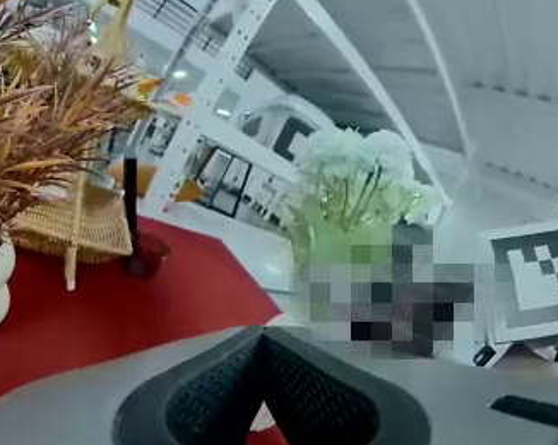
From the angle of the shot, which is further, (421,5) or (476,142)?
(476,142)

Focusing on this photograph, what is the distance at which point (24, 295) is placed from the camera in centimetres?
18.1

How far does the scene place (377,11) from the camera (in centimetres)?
90.0

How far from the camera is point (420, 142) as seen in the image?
2.032m

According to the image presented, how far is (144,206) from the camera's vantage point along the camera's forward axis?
53.8 centimetres

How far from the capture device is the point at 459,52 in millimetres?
1895

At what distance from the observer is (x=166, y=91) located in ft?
3.066

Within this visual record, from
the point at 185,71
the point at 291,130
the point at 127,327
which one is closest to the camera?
the point at 127,327

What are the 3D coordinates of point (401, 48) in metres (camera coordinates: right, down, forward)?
(0.627, -0.849, 1.073)

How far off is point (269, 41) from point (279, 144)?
1.438ft

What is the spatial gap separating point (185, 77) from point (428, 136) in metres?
5.205

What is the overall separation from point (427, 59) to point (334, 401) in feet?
4.786

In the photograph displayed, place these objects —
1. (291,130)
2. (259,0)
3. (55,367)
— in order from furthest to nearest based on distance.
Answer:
(291,130) > (259,0) > (55,367)

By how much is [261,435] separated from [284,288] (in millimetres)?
796

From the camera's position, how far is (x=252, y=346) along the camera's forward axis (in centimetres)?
9.9

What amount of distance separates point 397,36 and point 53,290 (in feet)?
4.826

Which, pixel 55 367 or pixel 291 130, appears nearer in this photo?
pixel 55 367

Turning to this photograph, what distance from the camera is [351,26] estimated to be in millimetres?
1096

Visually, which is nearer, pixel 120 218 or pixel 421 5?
pixel 120 218

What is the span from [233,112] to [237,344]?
535.9 centimetres

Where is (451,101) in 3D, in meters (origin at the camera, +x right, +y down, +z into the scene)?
(0.988, -0.661, 1.245)

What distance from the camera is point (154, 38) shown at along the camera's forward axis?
164.86 inches

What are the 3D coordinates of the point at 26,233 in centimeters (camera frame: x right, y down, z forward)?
(-25.8, 1.7, 19.9)
